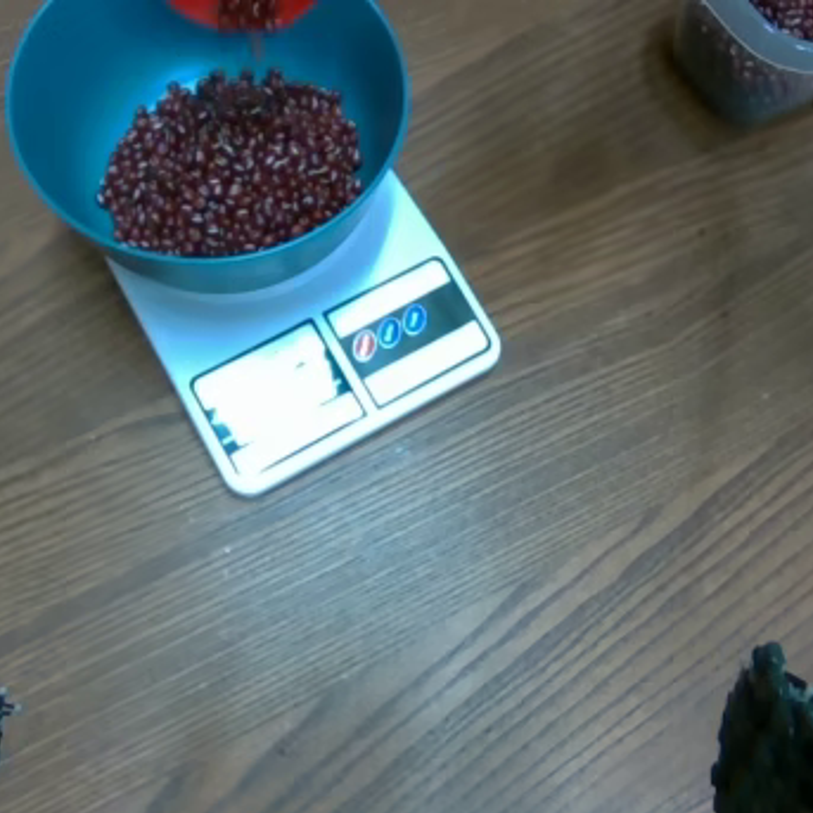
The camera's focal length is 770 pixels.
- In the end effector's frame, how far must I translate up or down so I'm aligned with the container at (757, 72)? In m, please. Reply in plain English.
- The TCP, moving up or down in the end effector's frame to center on the container at (757, 72), needs to go 0.064 meters up.
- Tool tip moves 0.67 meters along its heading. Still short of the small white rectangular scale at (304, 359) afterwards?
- No.
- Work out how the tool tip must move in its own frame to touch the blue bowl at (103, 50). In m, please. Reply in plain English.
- Along the gripper's own axes, the blue bowl at (103, 50) is offset from the fingertips by 0.126 meters left, 0.073 meters up and 0.327 meters forward.
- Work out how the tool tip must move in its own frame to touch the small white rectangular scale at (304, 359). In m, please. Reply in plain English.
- The fingertips will meet the small white rectangular scale at (304, 359) after a gripper-frame move of 0.033 meters left, 0.062 meters down and 0.280 meters forward.
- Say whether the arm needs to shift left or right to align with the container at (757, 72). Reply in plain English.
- To reach the container at (757, 72), the hand has to go right.
